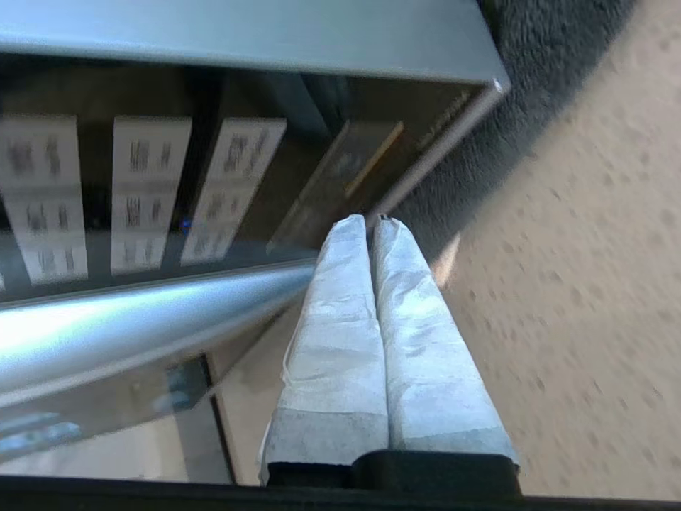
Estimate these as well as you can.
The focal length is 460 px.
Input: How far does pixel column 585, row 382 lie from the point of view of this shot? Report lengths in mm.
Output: About 146 millimeters.
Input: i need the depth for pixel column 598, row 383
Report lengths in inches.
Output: About 5.6 inches.
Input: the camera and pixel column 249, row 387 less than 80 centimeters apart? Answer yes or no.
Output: Yes.
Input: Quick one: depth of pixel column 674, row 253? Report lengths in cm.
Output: About 12.2 centimeters.
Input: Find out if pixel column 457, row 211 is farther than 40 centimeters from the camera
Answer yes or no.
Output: No.
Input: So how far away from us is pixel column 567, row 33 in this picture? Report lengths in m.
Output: About 0.128 meters.
